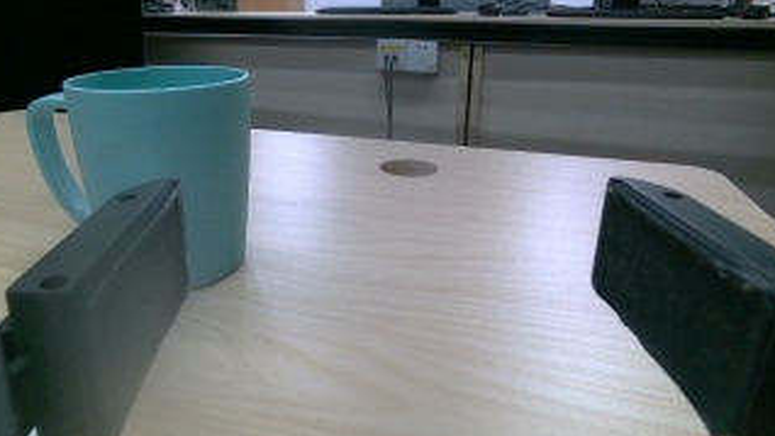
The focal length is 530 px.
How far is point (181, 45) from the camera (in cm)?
165.1
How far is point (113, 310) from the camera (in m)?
0.070
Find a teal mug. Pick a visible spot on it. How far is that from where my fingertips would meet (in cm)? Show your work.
Where the fingertips would meet: pixel (386, 213), depth ~ 11.2 cm
Teal mug: pixel (157, 118), depth ~ 22.2 cm
Ahead = object depth - fingertip depth = 22.2 - 11.2 = 11.0 cm
Right of the fingertips ~ -8.8 cm
Down from the fingertips ~ -3.2 cm
Total distance = sqrt(ahead**2 + right**2 + down**2) = sqrt(11.0**2 + (-8.8)**2 + (-3.2)**2) = 14.4 cm
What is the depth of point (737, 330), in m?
0.066
